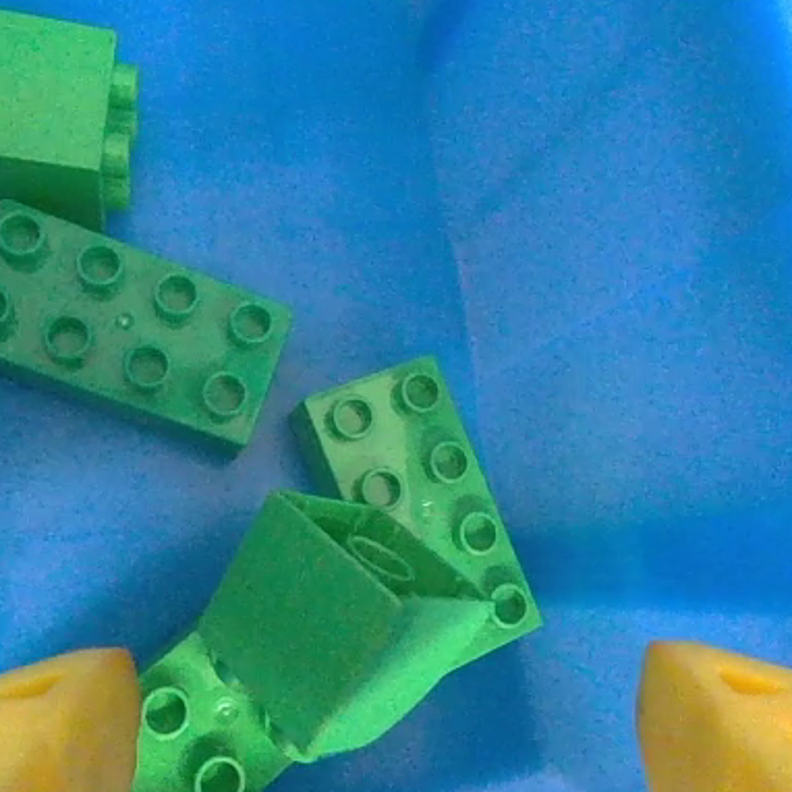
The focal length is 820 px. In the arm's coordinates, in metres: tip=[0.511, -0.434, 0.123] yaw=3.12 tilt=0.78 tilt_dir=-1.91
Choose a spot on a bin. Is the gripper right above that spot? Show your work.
Bin: at (633, 198)
Going straight down, the gripper lands at: (327, 675)
Error right in the picture: about 0.050 m
Error up in the picture: about 0.078 m
Picture right, in the arm's axes = (cos(yaw), sin(yaw)) = (cos(3.12), sin(3.12)) = (-1.000, 0.022)
Picture up, in the arm's axes = (-sin(yaw), cos(yaw)) = (-0.022, -1.000)
Move = error right * picture right + error up * picture up = 0.050 * (-1.000, 0.022) + 0.078 * (-0.022, -1.000) = (-0.052, -0.077) m
New position = tip + move = (0.511, -0.434) + (-0.052, -0.077) = (0.459, -0.511) m
Distance to move = sqrt((-0.052)^2 + (-0.077)^2) = 0.093 m
Lined up (within 0.02 m)? 0.093 >= 0.02, so no
